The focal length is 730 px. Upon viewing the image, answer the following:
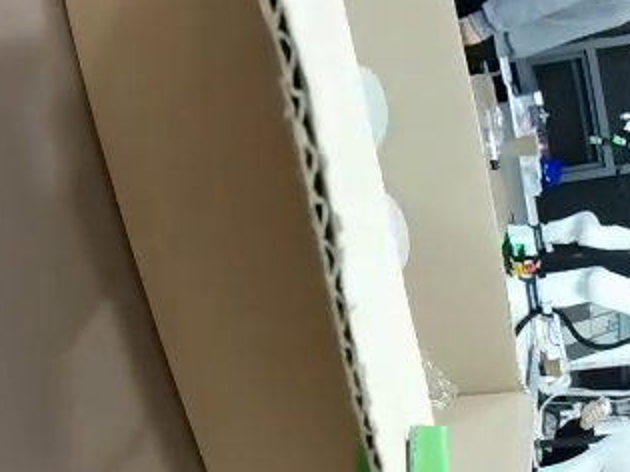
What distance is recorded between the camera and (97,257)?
23.6 centimetres

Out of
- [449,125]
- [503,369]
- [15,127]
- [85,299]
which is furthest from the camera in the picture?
[503,369]

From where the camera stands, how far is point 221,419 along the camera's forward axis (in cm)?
24.8

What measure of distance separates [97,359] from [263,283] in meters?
0.064

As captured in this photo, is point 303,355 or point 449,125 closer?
point 303,355

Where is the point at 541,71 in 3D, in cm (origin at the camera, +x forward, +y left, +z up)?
(456.9, -148.2, 111.0)

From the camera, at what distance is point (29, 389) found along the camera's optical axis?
0.201m

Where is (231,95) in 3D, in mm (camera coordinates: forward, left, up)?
(208, 25, 41)

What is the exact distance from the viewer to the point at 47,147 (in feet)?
0.731

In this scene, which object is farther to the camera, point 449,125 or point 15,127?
point 449,125

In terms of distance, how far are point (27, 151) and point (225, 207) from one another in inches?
2.58

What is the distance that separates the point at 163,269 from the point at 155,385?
4.7 cm

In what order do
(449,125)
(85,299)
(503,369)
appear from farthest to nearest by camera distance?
(503,369) → (449,125) → (85,299)

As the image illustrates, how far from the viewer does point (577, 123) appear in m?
4.590

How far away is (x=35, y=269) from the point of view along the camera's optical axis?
0.211 meters

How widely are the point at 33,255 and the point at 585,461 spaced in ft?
3.624

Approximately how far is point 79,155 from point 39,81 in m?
0.028

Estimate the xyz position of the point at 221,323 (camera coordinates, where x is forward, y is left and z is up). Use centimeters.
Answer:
(23.4, 3.1, -2.8)

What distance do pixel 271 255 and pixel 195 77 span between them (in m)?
0.058

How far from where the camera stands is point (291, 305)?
0.723ft

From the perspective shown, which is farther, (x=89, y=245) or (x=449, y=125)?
(x=449, y=125)

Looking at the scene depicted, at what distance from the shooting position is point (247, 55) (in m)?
0.202

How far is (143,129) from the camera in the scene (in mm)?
224
